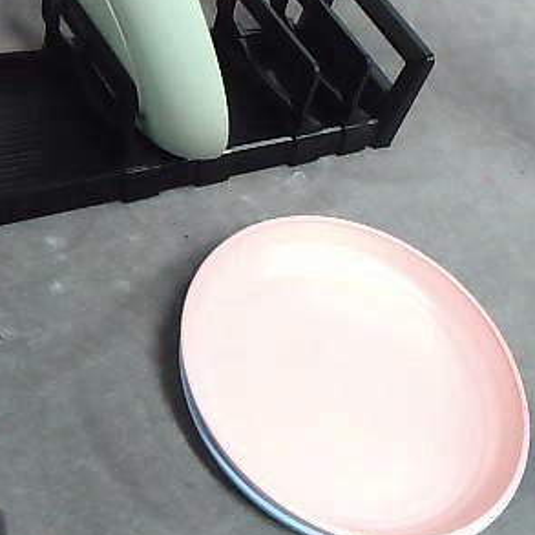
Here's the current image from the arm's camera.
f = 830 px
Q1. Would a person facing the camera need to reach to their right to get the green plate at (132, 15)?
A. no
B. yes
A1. B. yes

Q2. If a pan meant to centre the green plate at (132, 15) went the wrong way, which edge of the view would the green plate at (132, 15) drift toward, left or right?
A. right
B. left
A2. B. left

